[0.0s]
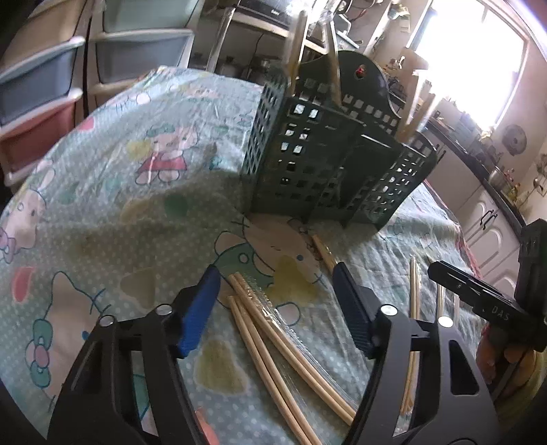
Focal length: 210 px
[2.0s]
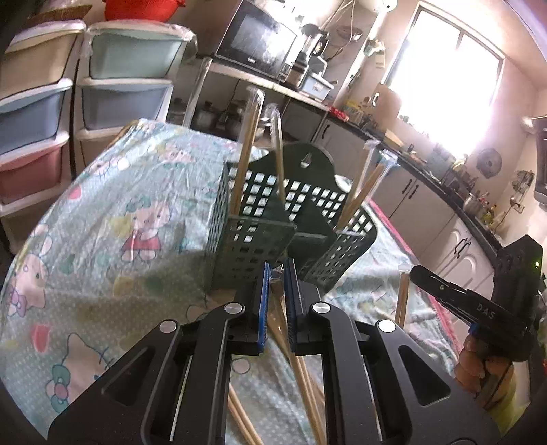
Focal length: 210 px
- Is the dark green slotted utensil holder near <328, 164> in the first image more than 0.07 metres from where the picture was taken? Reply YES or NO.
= YES.
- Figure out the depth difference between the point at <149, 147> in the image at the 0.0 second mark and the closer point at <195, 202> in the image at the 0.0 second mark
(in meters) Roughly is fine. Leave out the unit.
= 0.03
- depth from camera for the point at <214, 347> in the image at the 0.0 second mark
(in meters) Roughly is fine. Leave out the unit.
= 0.10
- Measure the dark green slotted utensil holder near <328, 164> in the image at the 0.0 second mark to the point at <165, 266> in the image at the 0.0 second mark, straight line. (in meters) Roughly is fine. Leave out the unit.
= 0.14
